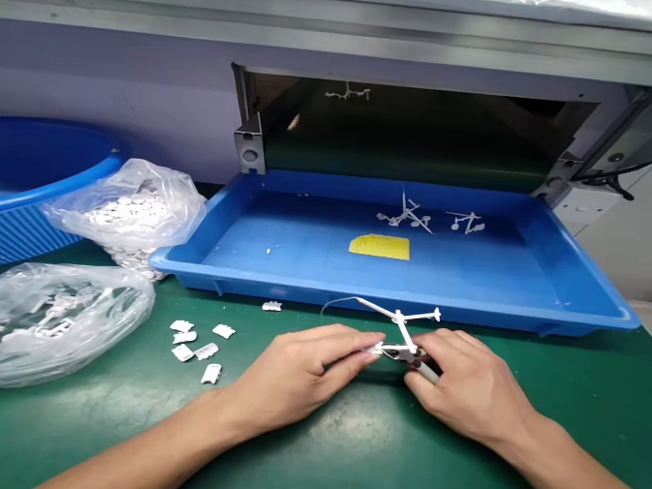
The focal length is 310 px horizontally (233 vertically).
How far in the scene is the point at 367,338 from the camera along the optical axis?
260 millimetres

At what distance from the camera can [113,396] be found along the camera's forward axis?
0.30 m

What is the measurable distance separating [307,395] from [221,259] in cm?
30.3

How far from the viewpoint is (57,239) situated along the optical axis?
44.6cm

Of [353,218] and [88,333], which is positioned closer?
[88,333]

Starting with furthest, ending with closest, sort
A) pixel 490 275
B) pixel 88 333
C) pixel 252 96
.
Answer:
1. pixel 252 96
2. pixel 490 275
3. pixel 88 333

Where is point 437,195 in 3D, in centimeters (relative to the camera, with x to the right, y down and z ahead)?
(25.4, -14.8, 69.1)

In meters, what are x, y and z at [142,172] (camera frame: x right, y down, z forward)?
(-0.231, -0.120, 0.405)

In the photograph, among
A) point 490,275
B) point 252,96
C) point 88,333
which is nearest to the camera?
point 88,333

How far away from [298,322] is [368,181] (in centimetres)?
41.4

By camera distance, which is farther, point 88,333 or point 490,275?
point 490,275

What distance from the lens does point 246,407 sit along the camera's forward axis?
22.4cm

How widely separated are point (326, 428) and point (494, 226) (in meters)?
0.53

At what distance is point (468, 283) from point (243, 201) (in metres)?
0.42

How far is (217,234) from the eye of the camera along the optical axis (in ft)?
1.61

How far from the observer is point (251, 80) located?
0.54m

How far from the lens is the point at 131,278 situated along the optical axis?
393mm

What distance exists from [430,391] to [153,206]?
0.44m

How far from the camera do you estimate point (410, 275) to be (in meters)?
0.46

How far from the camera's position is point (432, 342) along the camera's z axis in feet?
0.93

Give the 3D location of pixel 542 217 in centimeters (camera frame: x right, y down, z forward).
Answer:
(38.6, -6.3, 53.0)

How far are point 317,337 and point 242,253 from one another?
0.27 metres
